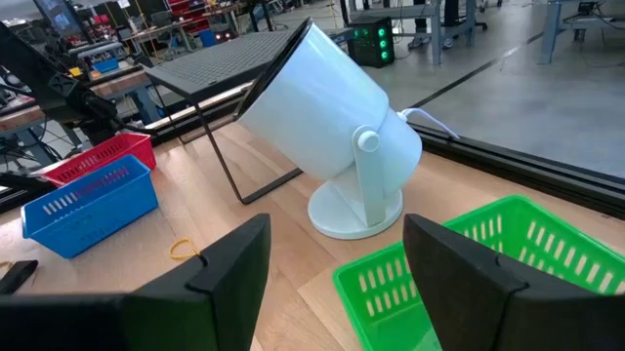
please estimate depth for the green basket @ 509,224
A rough figure will do. Tell me briefly. 236 mm or so.
please estimate depth for the blue basket @ 76,214
A rough figure will do. Tell me briefly. 381 mm or so.
please estimate depth for the white cup-like lamp @ 315,110
A rough figure will do. Tell me briefly. 236 mm or so.
Relative to the gripper, how far over to the left or right is the green basket @ 509,224? A rough figure will do. Reply in plain English. 137 mm to the right to line up with the green basket @ 509,224.
Please report the left/right offset of the blue basket @ 76,214 from the gripper. A rough figure will do. Tell me briefly. Probably 296 mm to the left.
As the gripper's camera sees it, which way, up or down, to aim at the white cup-like lamp @ 315,110? Answer in a sentence. It has to go up to point at the white cup-like lamp @ 315,110.
